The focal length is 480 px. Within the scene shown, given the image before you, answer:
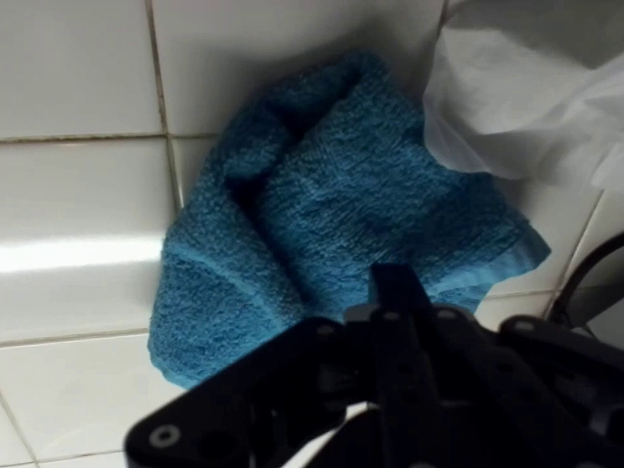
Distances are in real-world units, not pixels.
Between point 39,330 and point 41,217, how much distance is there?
74 mm

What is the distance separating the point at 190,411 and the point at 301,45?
144mm

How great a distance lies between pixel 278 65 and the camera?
0.188 metres

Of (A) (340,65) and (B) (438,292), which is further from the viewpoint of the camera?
(B) (438,292)

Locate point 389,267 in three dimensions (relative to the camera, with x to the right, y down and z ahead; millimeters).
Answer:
(26, 11, 162)

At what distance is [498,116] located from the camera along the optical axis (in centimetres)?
19.7

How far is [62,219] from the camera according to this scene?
0.212 meters

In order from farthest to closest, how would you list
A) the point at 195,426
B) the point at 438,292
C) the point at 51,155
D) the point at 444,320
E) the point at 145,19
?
the point at 438,292 → the point at 51,155 → the point at 145,19 → the point at 444,320 → the point at 195,426

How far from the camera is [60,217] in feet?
0.693

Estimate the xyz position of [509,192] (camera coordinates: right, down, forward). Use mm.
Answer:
(101, -22, 246)

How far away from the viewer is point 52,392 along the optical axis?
0.277 metres

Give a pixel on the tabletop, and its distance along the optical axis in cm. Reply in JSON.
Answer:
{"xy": [50, 189], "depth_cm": 20.3}

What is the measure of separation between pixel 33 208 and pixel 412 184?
0.164 meters

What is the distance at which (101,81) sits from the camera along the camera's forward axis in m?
0.180

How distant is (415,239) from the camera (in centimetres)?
20.6

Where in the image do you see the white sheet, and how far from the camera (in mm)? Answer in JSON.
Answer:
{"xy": [538, 104], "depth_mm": 190}

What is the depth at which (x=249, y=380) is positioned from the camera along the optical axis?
0.100 meters

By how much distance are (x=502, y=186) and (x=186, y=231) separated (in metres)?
0.158

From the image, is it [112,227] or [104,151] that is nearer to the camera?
[104,151]
